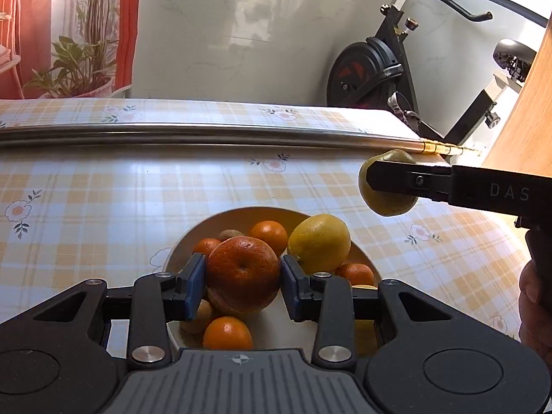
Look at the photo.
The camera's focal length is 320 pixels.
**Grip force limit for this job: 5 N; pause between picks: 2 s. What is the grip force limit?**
5 N

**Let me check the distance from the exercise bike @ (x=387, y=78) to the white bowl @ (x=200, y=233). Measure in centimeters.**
115.9 cm

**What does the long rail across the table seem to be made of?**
Shiny metal

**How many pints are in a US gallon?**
There are 8 pints in a US gallon.

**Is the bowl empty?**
No, there is fruit in it.

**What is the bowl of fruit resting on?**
It is on a table with a checked, floral covering.

